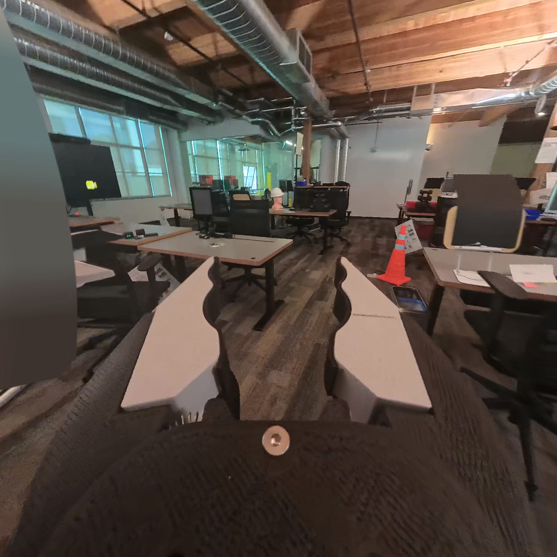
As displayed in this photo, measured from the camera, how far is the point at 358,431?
0.052 metres

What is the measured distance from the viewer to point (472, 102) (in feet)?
15.898

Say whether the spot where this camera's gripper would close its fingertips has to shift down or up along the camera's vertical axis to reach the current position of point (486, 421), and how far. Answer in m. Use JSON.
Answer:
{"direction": "down", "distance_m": 0.048}

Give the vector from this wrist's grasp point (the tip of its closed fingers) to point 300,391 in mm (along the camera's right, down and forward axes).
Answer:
(136, 702, 1273)

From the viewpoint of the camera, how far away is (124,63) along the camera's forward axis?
346.5 centimetres

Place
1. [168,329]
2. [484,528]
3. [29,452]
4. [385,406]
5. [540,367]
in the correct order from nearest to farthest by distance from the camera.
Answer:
1. [484,528]
2. [385,406]
3. [168,329]
4. [540,367]
5. [29,452]

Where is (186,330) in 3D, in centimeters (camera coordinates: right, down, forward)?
(-3.2, 1.9, 8.3)

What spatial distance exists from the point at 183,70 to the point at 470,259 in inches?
231.90

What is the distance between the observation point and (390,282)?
2906 millimetres

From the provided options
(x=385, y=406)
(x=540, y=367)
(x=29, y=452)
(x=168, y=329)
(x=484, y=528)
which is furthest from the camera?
(x=29, y=452)

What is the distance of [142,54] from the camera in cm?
356.7

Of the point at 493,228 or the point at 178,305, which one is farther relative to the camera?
the point at 493,228

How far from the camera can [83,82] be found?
15.448ft

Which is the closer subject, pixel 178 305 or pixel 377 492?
pixel 377 492

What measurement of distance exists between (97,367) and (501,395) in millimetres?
2392

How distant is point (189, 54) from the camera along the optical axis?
13.467ft

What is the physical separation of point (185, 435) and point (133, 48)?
5233mm

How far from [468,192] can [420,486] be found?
1.669m

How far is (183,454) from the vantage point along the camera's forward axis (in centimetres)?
4.8

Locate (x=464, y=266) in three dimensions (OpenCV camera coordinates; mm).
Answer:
(1163, -76, 1465)

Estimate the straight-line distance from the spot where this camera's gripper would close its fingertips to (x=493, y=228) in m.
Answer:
1.574

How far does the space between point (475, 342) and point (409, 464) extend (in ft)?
7.812

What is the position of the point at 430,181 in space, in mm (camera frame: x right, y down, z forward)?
(2945, -1876, 4532)

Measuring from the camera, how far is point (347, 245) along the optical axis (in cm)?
465.5

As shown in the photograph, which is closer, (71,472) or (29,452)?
(71,472)

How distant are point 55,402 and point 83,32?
4.211 m

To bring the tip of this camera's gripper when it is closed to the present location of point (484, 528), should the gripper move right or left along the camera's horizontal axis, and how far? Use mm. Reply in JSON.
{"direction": "right", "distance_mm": 35}
